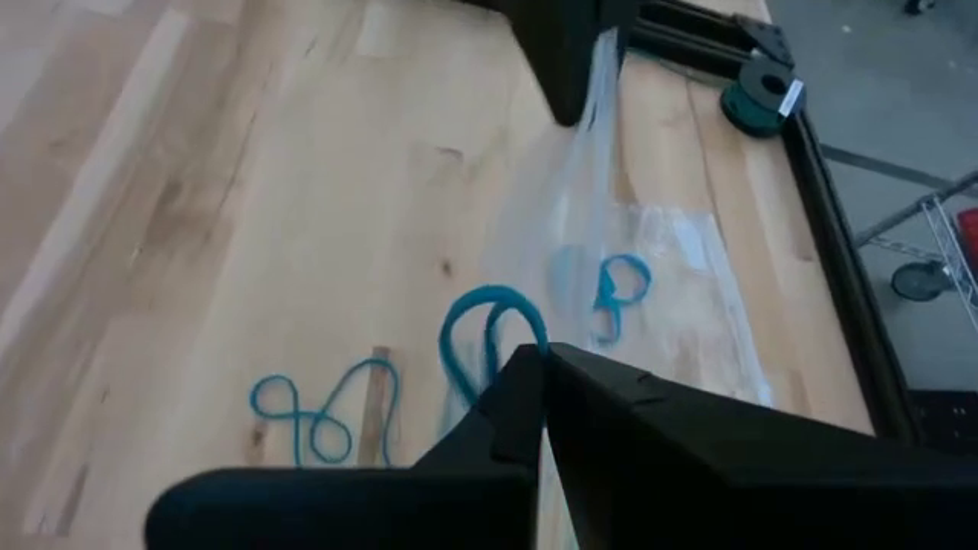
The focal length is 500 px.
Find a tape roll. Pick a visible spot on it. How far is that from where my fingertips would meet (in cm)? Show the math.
Where the fingertips would meet: pixel (539, 362), depth ~ 10.9 cm
Tape roll: pixel (761, 98), depth ~ 44.5 cm
Forward = object depth - fingertip depth = 44.5 - 10.9 = 33.6 cm
Right of the fingertips ~ 23.4 cm
Down from the fingertips ~ -18.1 cm
Distance = sqrt(forward**2 + right**2 + down**2) = sqrt(33.6**2 + 23.4**2 + (-18.1)**2) = 44.8 cm
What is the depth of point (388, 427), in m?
0.26
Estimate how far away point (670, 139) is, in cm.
43.1
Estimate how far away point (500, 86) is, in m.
0.40
